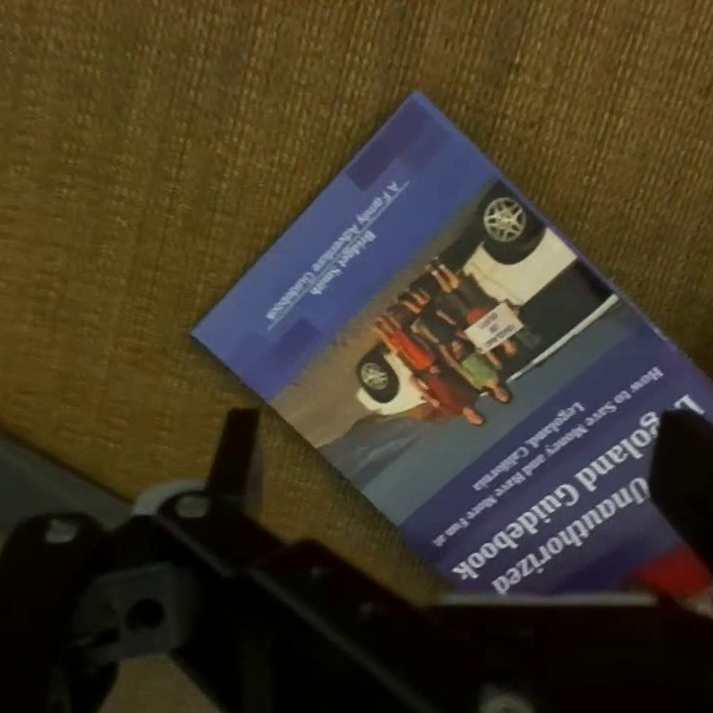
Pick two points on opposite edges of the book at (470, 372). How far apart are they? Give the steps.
True size ≈ 26.1 cm
Edge pixels: (304, 211), (702, 596)
Apparent size = sqrt((702 - 304)^2 + (596 - 211)^2) = 554 px
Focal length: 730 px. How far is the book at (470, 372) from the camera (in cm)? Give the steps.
Depth = focal length * true size / apparent size = 730 * 26.1 / 554 = 34.4 cm
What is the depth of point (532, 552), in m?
0.352
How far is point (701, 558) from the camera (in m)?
0.140
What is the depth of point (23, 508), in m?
0.372
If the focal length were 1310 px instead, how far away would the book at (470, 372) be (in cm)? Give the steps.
Depth = focal length * true size / apparent size = 1310 * 26.1 / 554 = 61.7 cm
